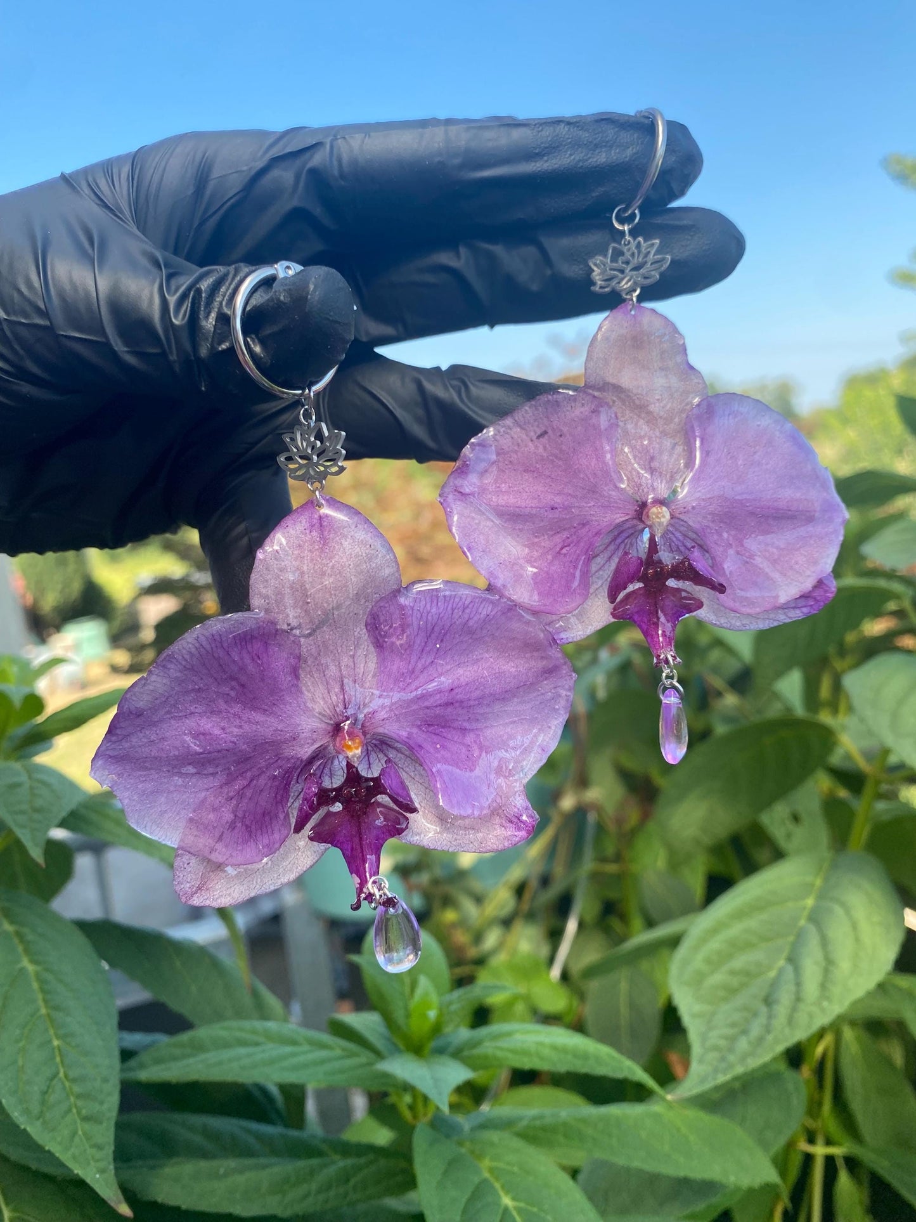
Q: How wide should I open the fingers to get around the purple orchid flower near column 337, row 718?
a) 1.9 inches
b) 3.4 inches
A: b) 3.4 inches
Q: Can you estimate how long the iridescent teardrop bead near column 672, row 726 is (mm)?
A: 15 millimeters
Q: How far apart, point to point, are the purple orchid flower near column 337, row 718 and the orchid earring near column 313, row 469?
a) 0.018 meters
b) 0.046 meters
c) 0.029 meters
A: b) 0.046 meters
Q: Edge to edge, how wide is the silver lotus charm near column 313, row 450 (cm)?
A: 1.2 centimeters
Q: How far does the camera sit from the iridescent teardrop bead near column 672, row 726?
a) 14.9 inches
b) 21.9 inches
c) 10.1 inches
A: c) 10.1 inches
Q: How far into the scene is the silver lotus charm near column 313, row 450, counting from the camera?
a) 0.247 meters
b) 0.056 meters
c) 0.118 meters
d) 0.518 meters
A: a) 0.247 meters
